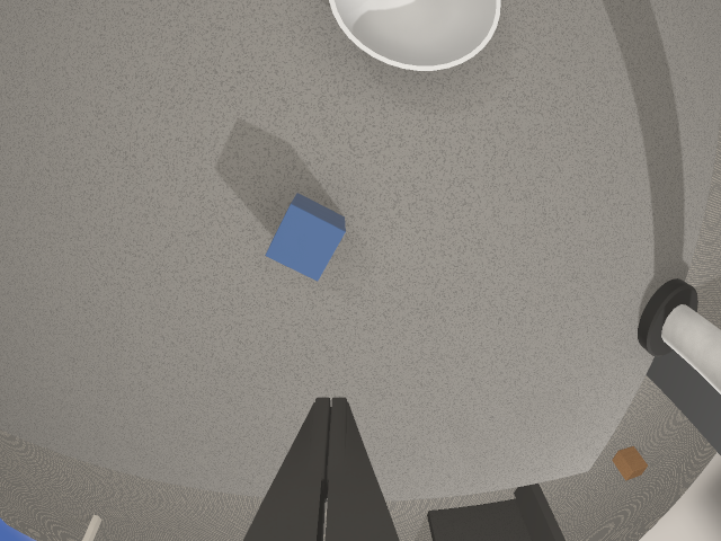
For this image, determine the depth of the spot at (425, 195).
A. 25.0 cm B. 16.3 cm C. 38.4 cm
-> A
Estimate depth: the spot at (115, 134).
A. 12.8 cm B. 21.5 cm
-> B
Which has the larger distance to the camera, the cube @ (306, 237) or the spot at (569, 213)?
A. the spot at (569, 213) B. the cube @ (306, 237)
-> A
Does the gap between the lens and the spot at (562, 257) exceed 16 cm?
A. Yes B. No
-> A
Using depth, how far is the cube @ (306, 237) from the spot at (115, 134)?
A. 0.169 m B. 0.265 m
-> A
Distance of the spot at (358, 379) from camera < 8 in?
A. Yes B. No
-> B
